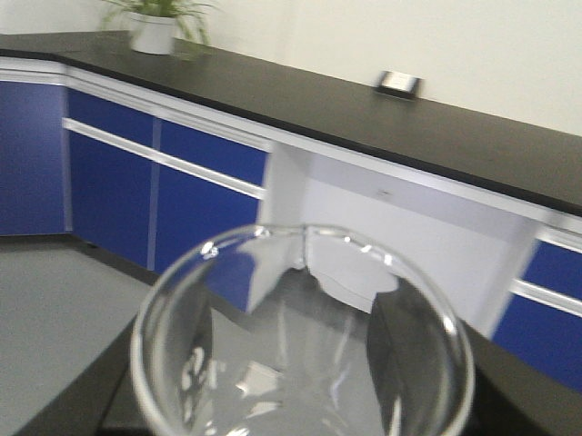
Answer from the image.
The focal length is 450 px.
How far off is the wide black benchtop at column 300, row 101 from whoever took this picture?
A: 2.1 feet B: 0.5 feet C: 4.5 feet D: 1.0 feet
C: 4.5 feet
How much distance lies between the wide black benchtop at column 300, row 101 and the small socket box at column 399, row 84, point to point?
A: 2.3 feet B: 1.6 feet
B: 1.6 feet
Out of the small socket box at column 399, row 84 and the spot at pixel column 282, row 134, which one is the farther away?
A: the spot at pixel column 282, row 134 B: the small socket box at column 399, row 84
B: the small socket box at column 399, row 84
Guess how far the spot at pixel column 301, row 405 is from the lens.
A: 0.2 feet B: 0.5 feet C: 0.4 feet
C: 0.4 feet
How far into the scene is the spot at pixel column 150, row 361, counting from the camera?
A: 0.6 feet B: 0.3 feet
B: 0.3 feet
